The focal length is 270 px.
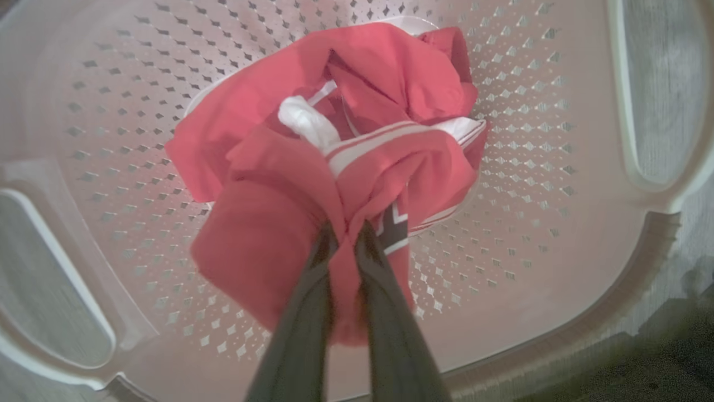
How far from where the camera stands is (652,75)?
0.295m

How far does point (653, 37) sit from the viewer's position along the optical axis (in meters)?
0.283

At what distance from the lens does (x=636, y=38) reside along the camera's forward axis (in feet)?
0.926

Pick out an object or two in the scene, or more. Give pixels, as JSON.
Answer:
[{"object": "red clothes", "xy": [390, 84]}, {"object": "basket floor", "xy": [529, 168]}]
